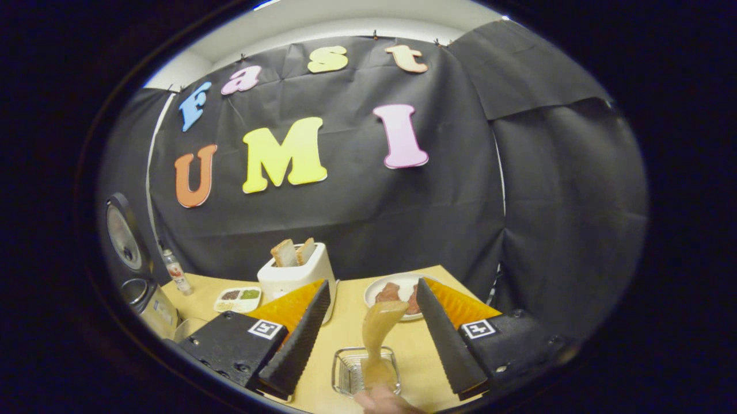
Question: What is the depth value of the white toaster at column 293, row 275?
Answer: Close to 0.312 meters.

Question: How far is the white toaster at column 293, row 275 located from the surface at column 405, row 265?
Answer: Somewhere around 0.479 meters.

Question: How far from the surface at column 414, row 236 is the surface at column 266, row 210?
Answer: Around 0.580 meters.

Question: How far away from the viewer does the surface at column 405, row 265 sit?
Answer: Somewhere near 0.684 meters.

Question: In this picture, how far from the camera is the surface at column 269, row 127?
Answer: The depth is 0.620 meters.

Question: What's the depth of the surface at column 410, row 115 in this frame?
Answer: Close to 0.646 meters.

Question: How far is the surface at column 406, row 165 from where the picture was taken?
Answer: Maybe 0.652 meters.

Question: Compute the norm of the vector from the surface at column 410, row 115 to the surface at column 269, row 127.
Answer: I'd say 0.594 meters.

